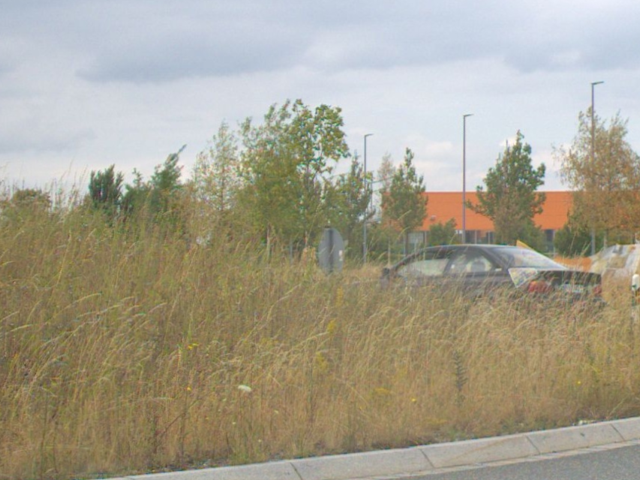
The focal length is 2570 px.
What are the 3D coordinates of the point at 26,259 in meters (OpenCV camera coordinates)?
(-2.21, 0.14, 19.42)

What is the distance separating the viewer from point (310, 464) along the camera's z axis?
13.0m

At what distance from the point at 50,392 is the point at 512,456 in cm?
287

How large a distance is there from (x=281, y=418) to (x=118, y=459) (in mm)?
1362

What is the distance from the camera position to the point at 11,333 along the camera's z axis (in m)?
15.9

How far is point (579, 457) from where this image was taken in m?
14.4

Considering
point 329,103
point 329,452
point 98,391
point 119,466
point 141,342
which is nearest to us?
point 119,466

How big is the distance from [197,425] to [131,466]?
1171 mm

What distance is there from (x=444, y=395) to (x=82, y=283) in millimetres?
3252

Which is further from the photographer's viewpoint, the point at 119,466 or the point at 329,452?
the point at 329,452

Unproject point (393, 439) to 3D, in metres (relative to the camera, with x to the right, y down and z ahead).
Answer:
(0.40, 1.09, 14.05)

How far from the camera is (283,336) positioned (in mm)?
17328

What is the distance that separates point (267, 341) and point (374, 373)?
7.41 feet

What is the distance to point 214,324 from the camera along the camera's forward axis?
17482 mm

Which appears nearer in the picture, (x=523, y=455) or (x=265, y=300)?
(x=523, y=455)

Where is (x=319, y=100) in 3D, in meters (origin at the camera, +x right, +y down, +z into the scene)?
(-0.01, -4.11, 76.09)

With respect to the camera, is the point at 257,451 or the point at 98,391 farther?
the point at 98,391

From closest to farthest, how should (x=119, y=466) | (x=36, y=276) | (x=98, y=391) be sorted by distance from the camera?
(x=119, y=466), (x=98, y=391), (x=36, y=276)

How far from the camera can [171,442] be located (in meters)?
13.4

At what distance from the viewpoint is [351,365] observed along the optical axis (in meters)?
17.7

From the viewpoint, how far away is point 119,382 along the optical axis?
13.3m

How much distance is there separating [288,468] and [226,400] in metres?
0.86

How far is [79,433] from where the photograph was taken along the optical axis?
510 inches
